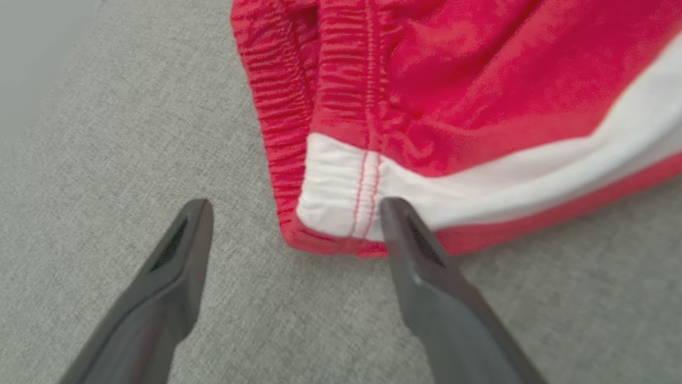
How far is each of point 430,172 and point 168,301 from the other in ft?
0.229

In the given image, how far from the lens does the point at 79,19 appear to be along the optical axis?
534mm

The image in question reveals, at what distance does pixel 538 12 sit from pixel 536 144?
4.1cm

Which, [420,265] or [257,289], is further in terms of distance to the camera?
[257,289]

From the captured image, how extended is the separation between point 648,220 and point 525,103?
40 millimetres

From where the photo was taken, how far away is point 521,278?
10.8 centimetres

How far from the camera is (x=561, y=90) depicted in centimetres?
11.2

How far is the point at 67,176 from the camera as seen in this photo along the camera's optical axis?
0.644 ft

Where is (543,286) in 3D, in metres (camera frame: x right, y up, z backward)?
(0.048, -0.023, -0.106)

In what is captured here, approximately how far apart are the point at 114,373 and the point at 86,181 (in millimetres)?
158

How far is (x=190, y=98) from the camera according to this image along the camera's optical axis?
0.582ft

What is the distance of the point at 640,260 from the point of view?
10.2 cm

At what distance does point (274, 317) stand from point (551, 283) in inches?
2.94

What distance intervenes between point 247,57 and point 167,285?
7.6cm

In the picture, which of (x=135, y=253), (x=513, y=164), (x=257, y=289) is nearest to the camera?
(x=513, y=164)

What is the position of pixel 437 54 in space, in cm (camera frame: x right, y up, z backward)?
(2.7, 3.9, -12.1)

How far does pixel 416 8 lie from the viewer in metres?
0.125

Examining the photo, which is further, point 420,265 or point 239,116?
point 239,116

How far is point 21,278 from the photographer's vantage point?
0.594 feet

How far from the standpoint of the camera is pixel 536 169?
0.103 metres

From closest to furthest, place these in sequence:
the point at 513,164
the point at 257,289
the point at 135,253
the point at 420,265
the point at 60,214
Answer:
the point at 420,265, the point at 513,164, the point at 257,289, the point at 135,253, the point at 60,214

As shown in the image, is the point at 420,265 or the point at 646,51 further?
the point at 646,51

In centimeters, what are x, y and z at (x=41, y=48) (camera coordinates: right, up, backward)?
(-39.5, 18.8, -51.5)
